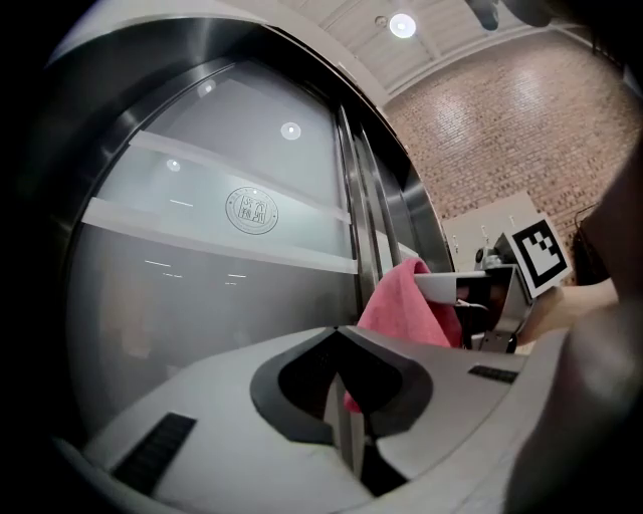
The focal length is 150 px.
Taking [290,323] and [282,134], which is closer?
[290,323]

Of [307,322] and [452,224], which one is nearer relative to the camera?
[307,322]

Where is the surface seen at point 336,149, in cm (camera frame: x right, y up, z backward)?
(3.8, 55.7, -70.2)

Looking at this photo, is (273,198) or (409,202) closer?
(273,198)

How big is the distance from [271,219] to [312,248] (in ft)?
0.453

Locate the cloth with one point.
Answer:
(402, 302)

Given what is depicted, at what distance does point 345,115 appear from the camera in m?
0.712

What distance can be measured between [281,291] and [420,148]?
2800mm

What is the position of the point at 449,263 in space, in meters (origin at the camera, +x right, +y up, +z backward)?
(0.997, -0.074, -1.057)

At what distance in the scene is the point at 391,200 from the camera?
1.089m

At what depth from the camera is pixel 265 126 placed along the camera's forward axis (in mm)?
414

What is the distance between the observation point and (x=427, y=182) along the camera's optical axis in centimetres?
177.2

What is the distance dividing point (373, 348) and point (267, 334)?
28.3cm

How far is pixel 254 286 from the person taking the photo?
0.294m

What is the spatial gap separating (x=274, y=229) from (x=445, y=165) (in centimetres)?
243.5

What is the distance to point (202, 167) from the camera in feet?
0.850

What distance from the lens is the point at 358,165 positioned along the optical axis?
1.900 feet

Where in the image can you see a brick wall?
(522,132)

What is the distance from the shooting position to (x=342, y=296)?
45.3cm
